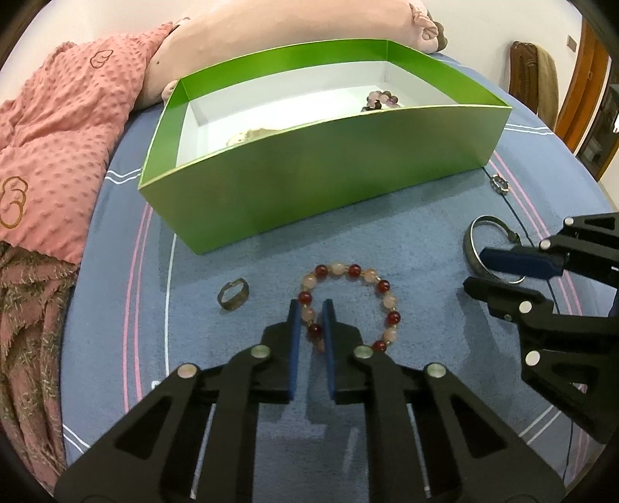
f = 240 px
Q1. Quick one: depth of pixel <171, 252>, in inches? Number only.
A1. 6.3

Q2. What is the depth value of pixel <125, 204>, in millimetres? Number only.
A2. 196

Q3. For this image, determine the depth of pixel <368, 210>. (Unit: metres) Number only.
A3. 0.162

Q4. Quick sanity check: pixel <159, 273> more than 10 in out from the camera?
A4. No.

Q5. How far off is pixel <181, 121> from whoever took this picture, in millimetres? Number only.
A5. 181

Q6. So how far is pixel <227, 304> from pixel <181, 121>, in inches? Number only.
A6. 7.0

